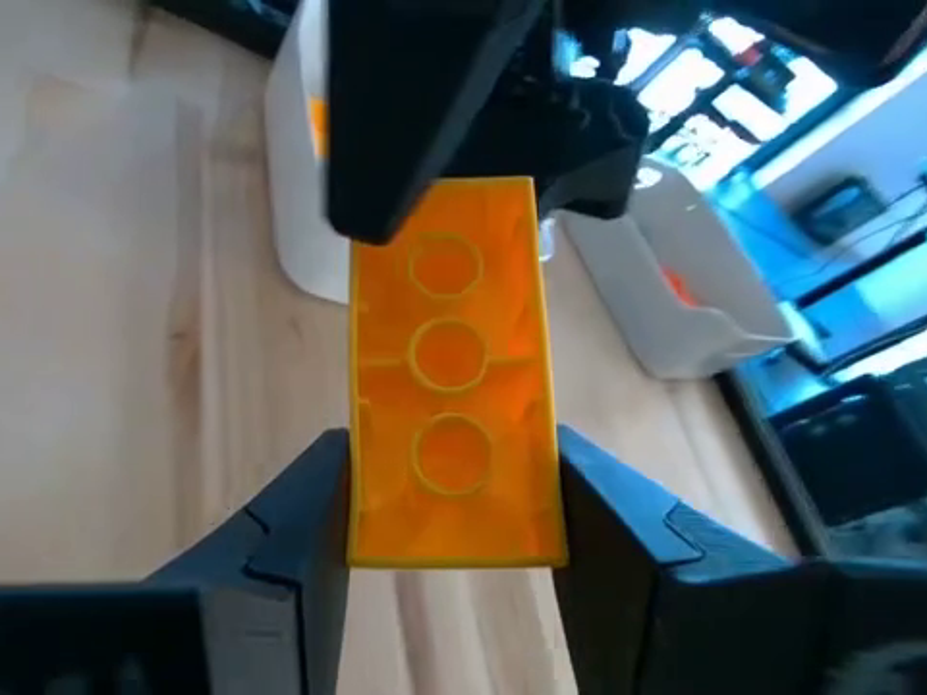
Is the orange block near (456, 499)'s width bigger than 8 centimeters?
No.
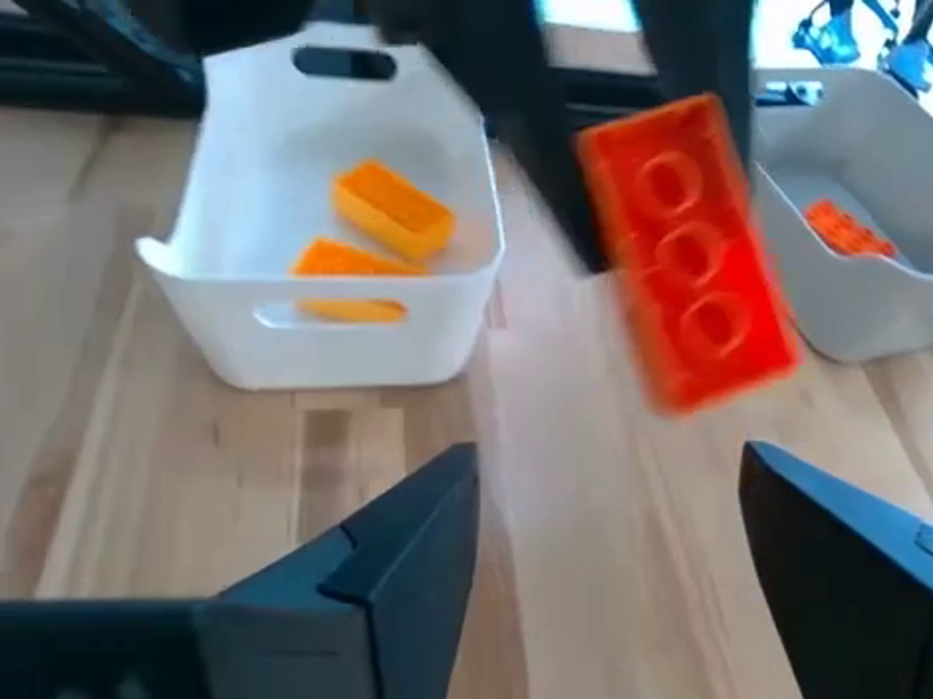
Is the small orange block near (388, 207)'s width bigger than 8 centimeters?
No.
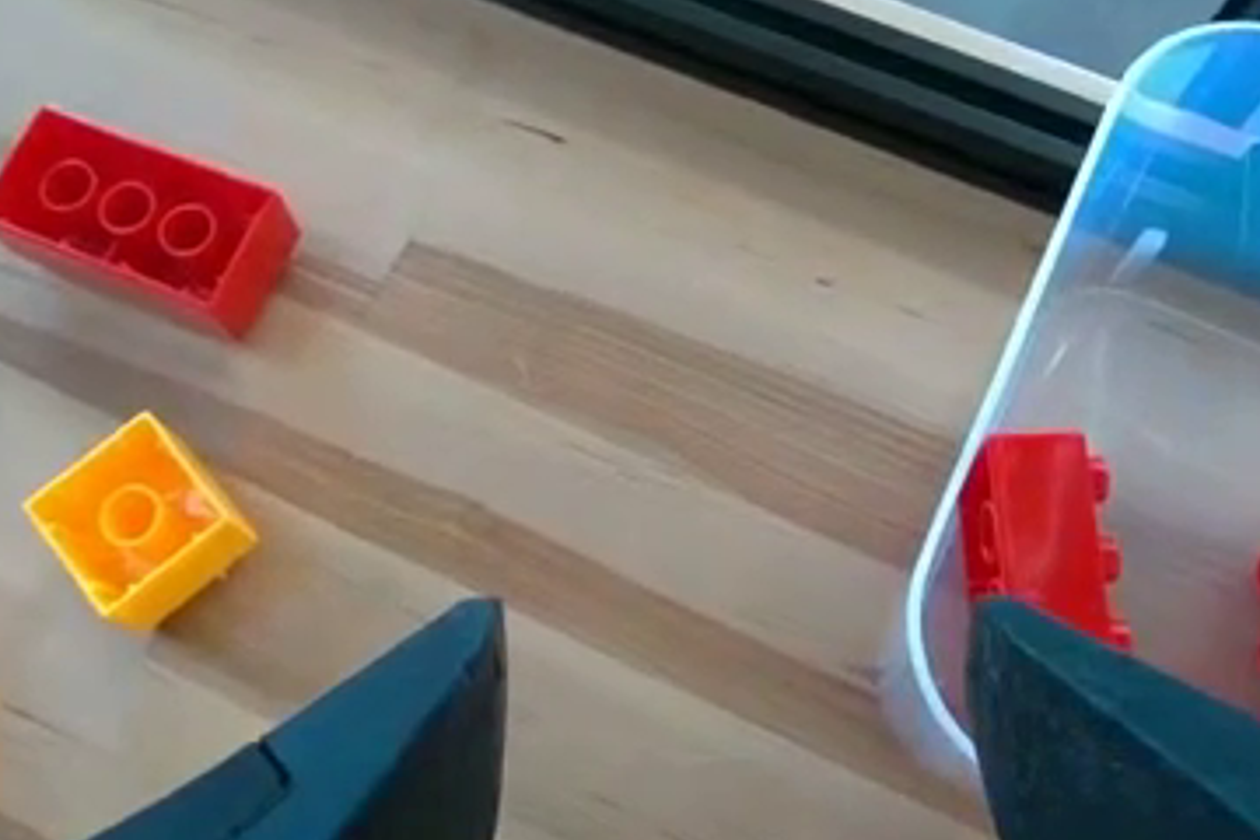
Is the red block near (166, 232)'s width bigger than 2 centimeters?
Yes.
